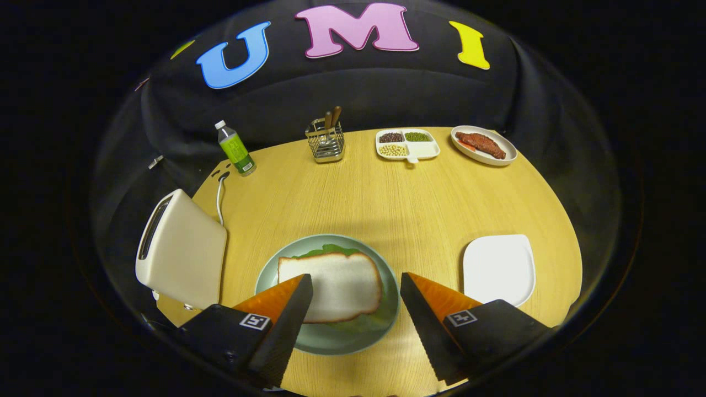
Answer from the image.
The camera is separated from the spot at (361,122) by 58cm.
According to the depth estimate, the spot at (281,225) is 33cm from the camera.
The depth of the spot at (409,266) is 24cm.
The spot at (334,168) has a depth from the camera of 43cm.
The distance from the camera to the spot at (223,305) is 21cm.
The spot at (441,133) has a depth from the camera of 49cm.
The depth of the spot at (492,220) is 27cm.
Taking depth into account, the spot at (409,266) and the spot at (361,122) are 56cm apart.
